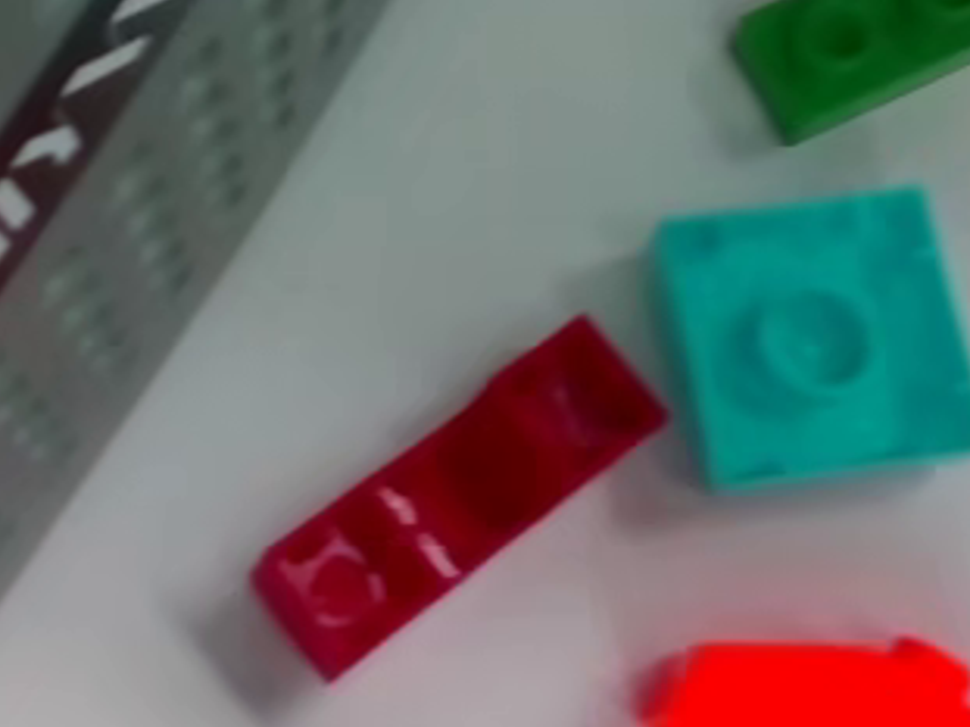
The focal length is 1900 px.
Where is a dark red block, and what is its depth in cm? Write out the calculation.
Location: (569, 407)
Edges: (286, 626), (623, 364)
Apparent span = √((623 - 286)² + (626 - 364)²) = 427 px
Actual span ≈ 4.8 cm
Depth = focal length × actual span / apparent span = 1900 × 4.8 / 427 = 21.4 cm
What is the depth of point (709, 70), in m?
0.24
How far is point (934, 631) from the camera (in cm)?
21.7
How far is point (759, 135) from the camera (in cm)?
23.6
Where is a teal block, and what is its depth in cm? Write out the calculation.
Location: (809, 316)
Edges: (677, 361), (957, 313)
Apparent span = √((957 - 677)² + (361 - 313)²) = 284 px
Actual span ≈ 3.2 cm
Depth = focal length × actual span / apparent span = 1900 × 3.2 / 284 = 21.4 cm
